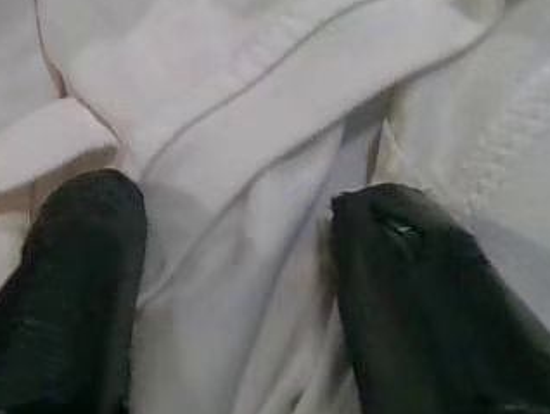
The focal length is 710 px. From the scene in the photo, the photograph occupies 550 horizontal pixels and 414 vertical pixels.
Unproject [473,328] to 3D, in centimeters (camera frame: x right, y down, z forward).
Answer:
(1.9, 1.2, 7.1)

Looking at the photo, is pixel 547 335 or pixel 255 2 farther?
pixel 255 2

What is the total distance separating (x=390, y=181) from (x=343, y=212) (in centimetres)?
1.6

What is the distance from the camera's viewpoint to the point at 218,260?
0.10 metres

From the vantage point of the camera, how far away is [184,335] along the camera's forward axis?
0.10 m

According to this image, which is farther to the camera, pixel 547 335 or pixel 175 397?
pixel 175 397

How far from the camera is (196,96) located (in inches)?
4.31

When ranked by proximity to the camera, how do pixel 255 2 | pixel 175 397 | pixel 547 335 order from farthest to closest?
pixel 255 2 > pixel 175 397 > pixel 547 335

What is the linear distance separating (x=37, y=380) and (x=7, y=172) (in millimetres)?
56

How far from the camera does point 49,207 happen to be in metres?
0.09

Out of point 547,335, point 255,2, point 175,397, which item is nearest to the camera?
point 547,335

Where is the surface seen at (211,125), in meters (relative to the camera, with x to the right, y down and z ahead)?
(-0.010, -0.012, 0.107)

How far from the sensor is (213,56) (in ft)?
0.37

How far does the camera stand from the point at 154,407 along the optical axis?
94mm

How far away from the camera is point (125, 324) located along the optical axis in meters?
0.08

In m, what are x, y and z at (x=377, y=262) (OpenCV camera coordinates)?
(0.012, 0.006, 0.085)

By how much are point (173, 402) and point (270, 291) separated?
20mm

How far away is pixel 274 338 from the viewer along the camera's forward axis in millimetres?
100

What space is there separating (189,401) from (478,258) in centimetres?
4.1

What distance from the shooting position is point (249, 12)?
0.12 metres

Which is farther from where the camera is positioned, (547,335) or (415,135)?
(415,135)

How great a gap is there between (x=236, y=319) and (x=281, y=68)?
0.130 feet

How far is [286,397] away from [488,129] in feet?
0.15
